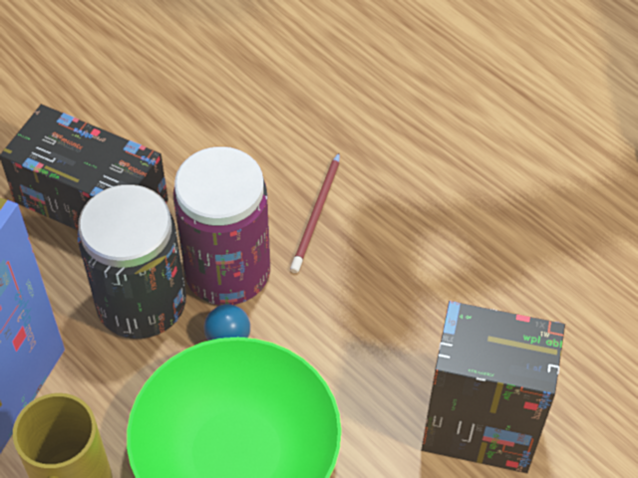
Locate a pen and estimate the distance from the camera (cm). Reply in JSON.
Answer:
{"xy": [315, 215], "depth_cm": 126.2}

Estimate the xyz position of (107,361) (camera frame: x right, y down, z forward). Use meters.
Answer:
(-0.194, 0.113, 1.179)

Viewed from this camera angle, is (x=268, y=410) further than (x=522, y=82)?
No

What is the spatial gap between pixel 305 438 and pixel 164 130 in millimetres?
382

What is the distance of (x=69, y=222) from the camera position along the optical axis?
49.38 inches

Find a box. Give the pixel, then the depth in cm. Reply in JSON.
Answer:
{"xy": [74, 164], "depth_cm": 120.7}

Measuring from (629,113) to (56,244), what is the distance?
605 mm

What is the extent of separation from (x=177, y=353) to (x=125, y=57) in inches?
14.59

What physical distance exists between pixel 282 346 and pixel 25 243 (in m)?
0.275

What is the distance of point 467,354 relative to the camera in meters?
1.013

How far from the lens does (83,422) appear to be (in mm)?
1075

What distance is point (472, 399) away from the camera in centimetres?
103.2

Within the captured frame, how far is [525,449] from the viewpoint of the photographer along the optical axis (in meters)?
1.083

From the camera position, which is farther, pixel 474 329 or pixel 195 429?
pixel 195 429

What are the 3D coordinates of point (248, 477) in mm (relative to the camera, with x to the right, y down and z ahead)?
(-61, 207, 1113)

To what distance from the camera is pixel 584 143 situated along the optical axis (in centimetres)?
132.5

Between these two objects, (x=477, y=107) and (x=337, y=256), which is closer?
(x=337, y=256)

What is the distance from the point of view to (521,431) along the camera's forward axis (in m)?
1.058

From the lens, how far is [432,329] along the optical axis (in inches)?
47.29
